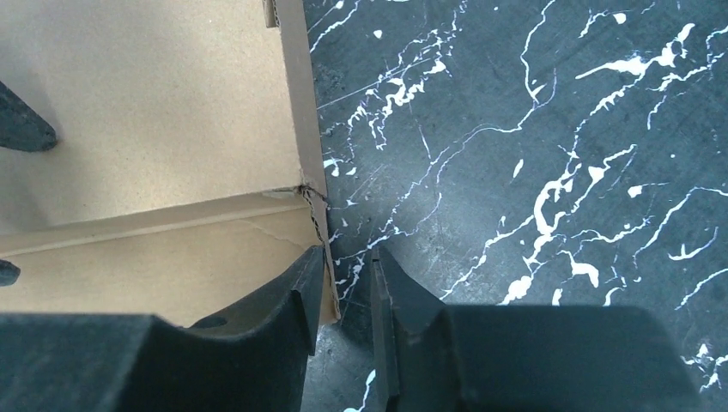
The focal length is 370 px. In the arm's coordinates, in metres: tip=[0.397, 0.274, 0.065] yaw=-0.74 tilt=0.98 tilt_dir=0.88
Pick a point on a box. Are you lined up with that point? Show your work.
Box: pixel (158, 215)
Where the gripper would land if lowered vertically: (354, 253)
Offset right in the image ≈ -0.074 m
Offset up in the image ≈ 0.015 m
Image right, in the arm's axes = (cos(yaw), sin(yaw)) = (cos(-0.74), sin(-0.74)) = (0.738, -0.674)
Image up, in the arm's axes = (-sin(yaw), cos(yaw)) = (0.674, 0.738)
Move = offset right · image right + offset up · image up = -0.074 · (0.738, -0.674) + 0.015 · (0.674, 0.738) = (-0.045, 0.061) m
Target = tip + move = (0.397, 0.274) + (-0.045, 0.061) = (0.352, 0.335) m
Length of the move = √((-0.045)² + 0.061²) = 0.076 m
Lined up (within 0.02 m)? 0.076 ≥ 0.02, so no
